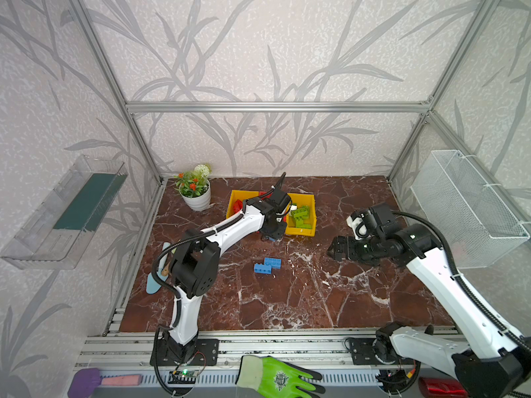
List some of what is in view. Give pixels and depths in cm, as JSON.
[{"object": "green lego brick", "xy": [299, 224], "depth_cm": 102.4}, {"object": "green lego brick", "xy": [300, 214], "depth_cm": 104.1}, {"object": "white wire mesh basket", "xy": [474, 223], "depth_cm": 64.5}, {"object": "potted plant white pot", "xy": [201, 203], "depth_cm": 104.9}]
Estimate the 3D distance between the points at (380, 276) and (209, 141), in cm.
89.6
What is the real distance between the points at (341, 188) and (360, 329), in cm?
61.8
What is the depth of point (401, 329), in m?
0.65
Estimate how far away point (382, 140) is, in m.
1.11
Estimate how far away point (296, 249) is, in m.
0.98
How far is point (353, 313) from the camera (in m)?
0.83
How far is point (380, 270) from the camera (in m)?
0.93
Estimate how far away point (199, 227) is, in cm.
105.3
